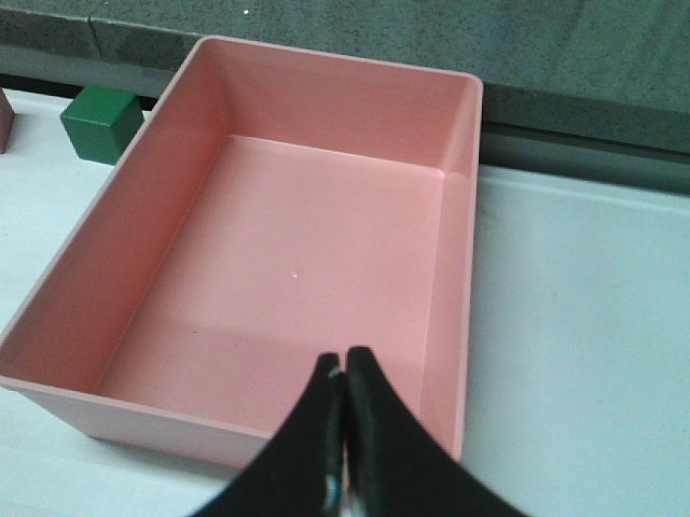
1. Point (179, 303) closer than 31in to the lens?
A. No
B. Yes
B
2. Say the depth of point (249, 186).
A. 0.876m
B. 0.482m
B
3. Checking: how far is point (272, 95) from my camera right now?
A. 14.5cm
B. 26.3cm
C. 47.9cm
C
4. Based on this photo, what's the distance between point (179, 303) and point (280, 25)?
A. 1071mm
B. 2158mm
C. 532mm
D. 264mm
D
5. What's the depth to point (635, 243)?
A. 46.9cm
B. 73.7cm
A
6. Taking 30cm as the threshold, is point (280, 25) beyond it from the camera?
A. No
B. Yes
B
